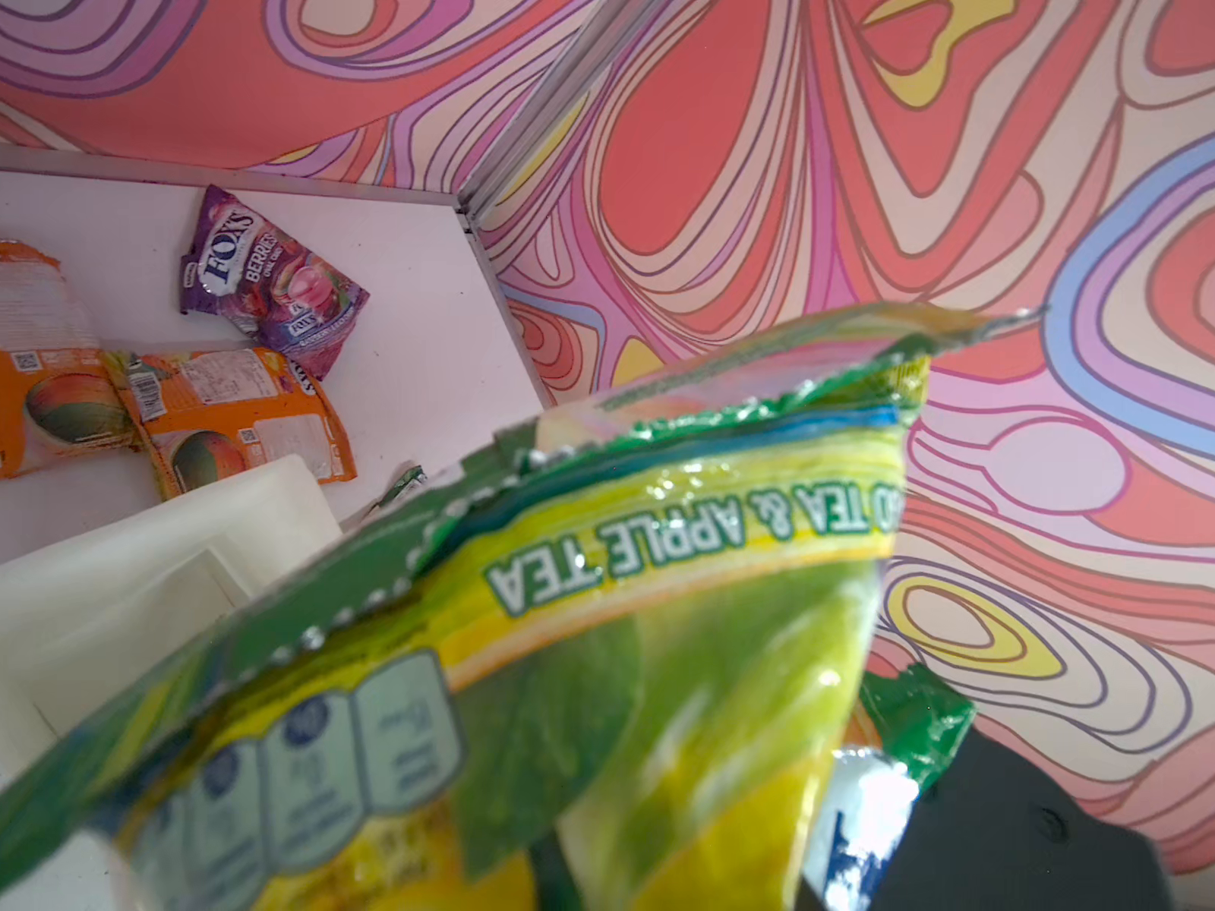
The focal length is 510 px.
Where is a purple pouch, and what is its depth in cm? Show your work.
Position in the image: (254, 279)
Edge pixels: (241, 330), (290, 237)
Size in the image = √((290 − 241)² + (330 − 237)²) = 105 px
Real size ≈ 9.7 cm
Depth = focal length × real size ÷ size in the image = 510 × 9.7 ÷ 105 = 47.1 cm
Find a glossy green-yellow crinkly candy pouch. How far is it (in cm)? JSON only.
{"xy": [533, 704], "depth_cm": 6.6}
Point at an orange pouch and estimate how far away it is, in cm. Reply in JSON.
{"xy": [17, 406], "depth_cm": 32.8}
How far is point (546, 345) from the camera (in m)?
0.776
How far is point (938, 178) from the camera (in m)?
0.449
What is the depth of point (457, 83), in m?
0.578
